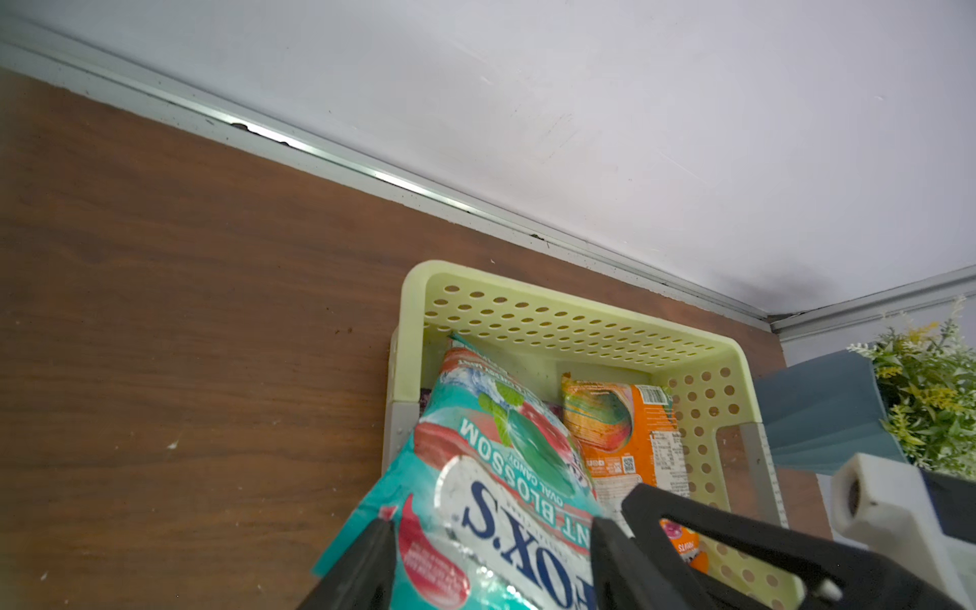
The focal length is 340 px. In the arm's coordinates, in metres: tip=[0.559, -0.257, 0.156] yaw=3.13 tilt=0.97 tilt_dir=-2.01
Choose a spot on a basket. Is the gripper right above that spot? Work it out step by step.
Basket: pixel (547, 333)
Spot straight below the gripper: (457, 512)
Offset right in the image ≈ 0.103 m
Offset up in the image ≈ 0.098 m
Image right, in the arm's axes = (cos(yaw), sin(yaw)) = (cos(3.13), sin(3.13)) = (-1.000, 0.012)
Image up, in the arm's axes = (-sin(yaw), cos(yaw)) = (-0.012, -1.000)
Move = offset right * image right + offset up * image up = 0.103 * (-1.000, 0.012) + 0.098 * (-0.012, -1.000) = (-0.104, -0.097) m
New position = tip + move = (0.559, -0.257) + (-0.104, -0.097) = (0.455, -0.354) m
Length of the move = sqrt((-0.104)^2 + (-0.097)^2) = 0.142 m
Lined up (within 0.02 m)? 0.142 >= 0.02, so no
